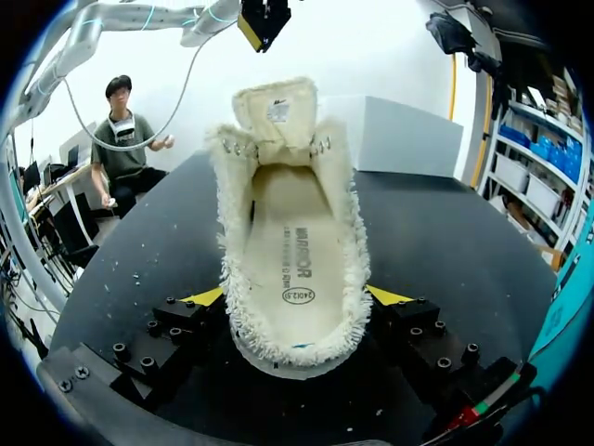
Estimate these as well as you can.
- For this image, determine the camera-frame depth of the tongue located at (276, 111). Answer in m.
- It's 0.147 m away.
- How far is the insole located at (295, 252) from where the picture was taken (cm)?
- Close to 13.1 cm.
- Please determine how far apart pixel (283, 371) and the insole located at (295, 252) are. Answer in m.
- Best guess: 0.079 m.
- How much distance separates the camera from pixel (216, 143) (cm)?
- Around 10.4 cm.
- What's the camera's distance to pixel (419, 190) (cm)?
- Approximately 29.0 cm.
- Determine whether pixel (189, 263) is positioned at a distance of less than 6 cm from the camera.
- no
